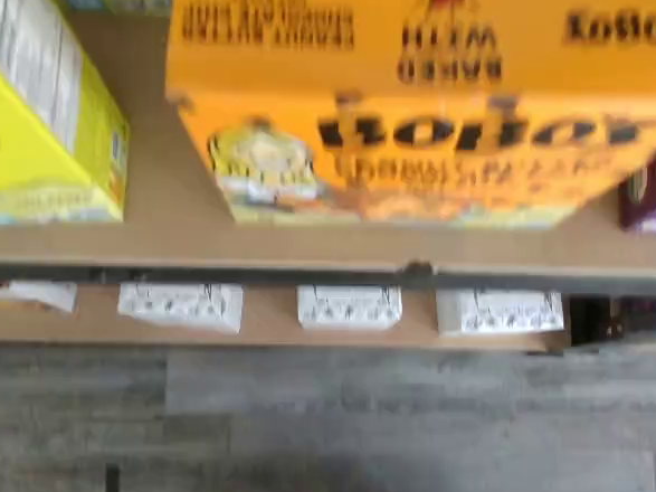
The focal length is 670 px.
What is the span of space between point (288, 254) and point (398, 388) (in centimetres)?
72.8

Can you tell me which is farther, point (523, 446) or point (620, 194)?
point (523, 446)

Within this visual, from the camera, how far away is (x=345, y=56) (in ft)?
0.612

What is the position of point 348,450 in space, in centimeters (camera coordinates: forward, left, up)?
(99.7, -3.0, -30.3)

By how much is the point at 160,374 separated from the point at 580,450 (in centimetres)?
63.8

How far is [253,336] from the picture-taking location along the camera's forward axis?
0.950 m

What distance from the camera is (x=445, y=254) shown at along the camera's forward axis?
32.8 centimetres

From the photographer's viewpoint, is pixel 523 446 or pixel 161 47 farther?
pixel 523 446

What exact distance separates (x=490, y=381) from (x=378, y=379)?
169mm

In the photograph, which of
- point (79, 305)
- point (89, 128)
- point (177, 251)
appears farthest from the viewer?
point (79, 305)

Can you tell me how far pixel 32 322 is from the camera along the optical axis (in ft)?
3.086

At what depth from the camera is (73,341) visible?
0.939m

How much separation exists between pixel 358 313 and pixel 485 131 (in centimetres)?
58.6

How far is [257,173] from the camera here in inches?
9.74

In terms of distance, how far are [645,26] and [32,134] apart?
0.647 feet

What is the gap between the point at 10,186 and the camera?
0.278 metres

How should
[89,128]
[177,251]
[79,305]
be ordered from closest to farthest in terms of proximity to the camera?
[89,128] < [177,251] < [79,305]

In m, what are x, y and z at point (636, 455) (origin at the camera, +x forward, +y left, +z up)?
(0.996, -0.460, -0.312)

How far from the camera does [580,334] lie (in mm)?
919

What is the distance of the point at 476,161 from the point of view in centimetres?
22.5

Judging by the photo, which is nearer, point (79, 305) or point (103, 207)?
point (103, 207)

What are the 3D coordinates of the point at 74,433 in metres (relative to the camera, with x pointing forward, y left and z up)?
(0.999, 0.373, -0.275)
